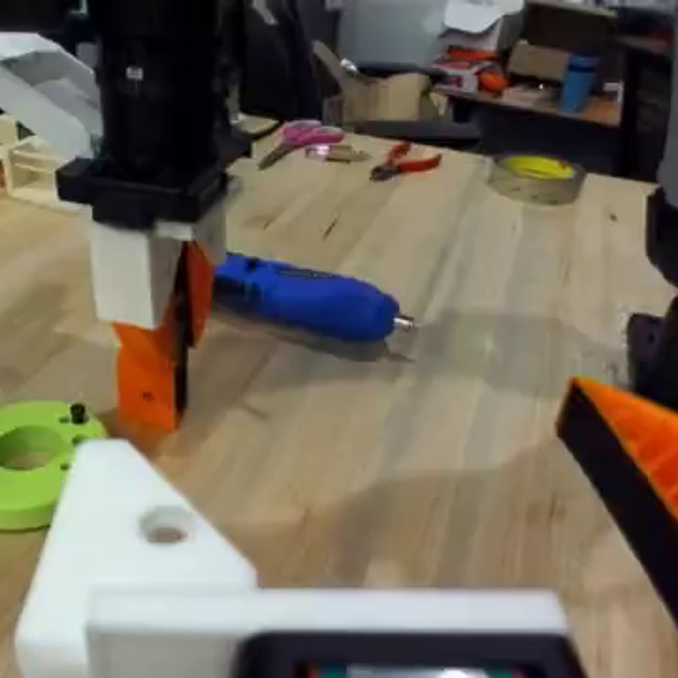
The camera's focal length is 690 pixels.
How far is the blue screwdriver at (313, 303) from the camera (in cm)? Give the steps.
Actual span ≈ 4.2 cm
Edges: (307, 329), (321, 274)
Span in the image = sqrt((321 - 307)^2 + (329 - 274)^2) = 57 px
Distance from the camera = focal length * actual span / span in the image = 690 * 4.2 / 57 = 50.8 cm
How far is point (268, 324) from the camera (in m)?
0.54
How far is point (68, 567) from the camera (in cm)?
13.6
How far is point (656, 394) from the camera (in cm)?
45.2
